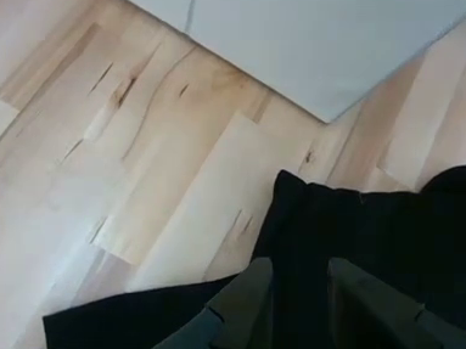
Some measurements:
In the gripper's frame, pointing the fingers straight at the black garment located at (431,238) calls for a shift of 5.3 in right and 3.5 in down.
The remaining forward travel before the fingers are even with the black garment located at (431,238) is 8.4 in.
